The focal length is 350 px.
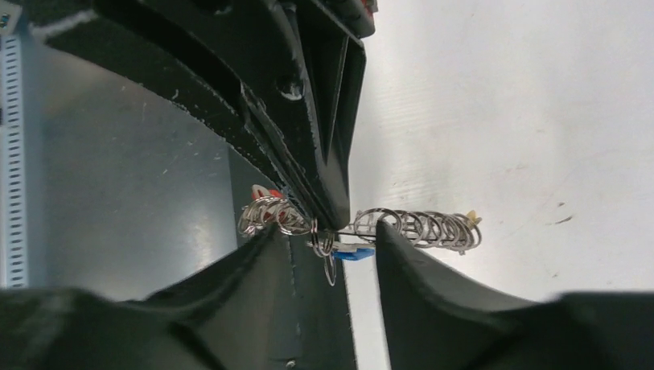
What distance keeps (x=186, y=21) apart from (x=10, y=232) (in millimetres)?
617

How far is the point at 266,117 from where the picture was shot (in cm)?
11.3

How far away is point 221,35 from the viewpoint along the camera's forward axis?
0.273 ft

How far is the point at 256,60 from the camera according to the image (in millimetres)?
92

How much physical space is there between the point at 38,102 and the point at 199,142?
284 mm

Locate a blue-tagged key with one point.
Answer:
(356, 255)

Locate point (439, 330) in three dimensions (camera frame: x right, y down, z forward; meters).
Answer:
(0.020, 0.026, 0.061)

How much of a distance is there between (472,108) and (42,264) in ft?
1.986

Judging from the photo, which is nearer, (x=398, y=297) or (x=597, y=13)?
(x=398, y=297)

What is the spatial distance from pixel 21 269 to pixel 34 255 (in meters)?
0.029

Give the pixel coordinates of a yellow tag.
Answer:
(471, 217)

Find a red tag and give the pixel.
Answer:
(266, 193)

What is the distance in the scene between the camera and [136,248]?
457 millimetres

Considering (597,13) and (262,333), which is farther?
(597,13)

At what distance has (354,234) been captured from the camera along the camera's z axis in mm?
167

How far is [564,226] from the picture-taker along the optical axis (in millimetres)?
347

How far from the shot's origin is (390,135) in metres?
0.395

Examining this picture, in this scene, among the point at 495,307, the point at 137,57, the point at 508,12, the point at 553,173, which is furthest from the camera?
the point at 508,12

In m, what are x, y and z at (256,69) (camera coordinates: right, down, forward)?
(-0.019, -0.031, 0.095)

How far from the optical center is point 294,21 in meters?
0.098
